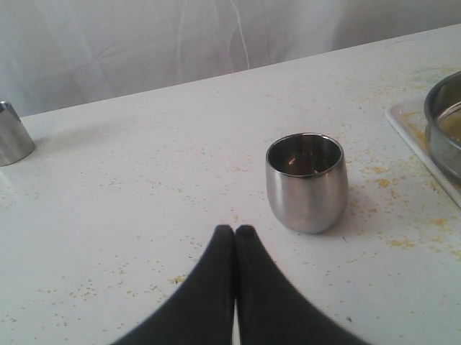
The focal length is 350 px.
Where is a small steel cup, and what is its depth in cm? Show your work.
Position in the image: (300, 158)
Edges: (304, 133), (310, 233)
Size in pixels = √((310 − 304)² + (233 − 133)²) = 100 px
Actual size ≈ 9.1 cm
Depth = focal length × actual size / size in pixels = 350 × 9.1 / 100 = 31.9 cm
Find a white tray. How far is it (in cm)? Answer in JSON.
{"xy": [405, 115], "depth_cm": 46.2}
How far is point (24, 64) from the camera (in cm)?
74.5
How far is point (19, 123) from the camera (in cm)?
55.2
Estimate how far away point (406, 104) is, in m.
0.48
